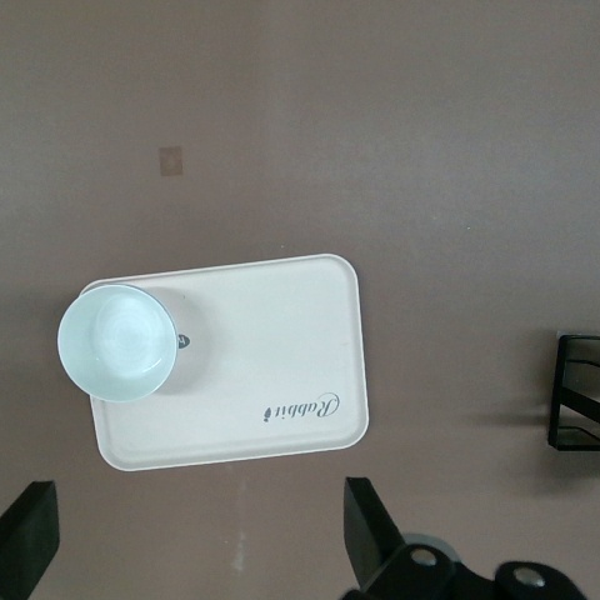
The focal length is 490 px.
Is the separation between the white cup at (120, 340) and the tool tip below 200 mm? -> No.
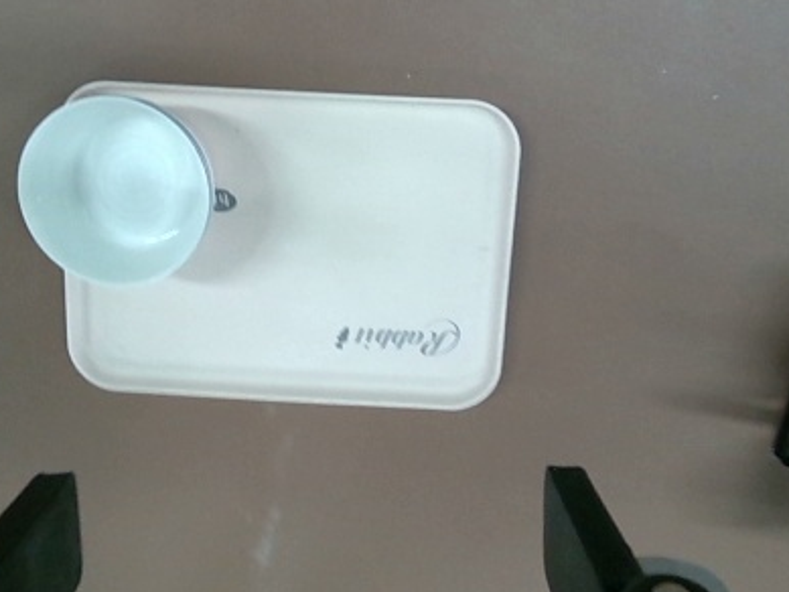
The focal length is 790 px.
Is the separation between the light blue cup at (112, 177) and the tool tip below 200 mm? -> No.
